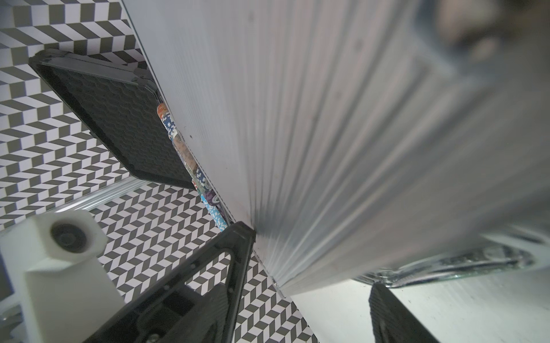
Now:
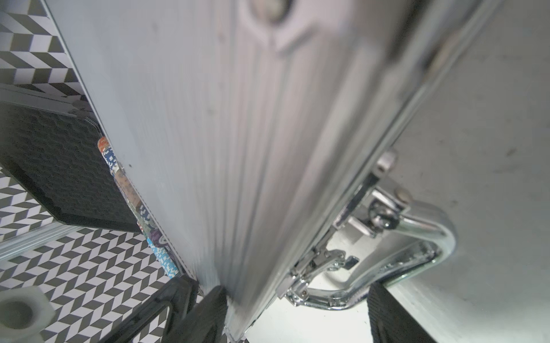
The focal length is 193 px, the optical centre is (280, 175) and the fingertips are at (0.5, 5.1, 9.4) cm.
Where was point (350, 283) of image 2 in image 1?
[400, 267]
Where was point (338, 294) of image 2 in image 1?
[385, 273]
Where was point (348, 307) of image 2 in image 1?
[395, 287]
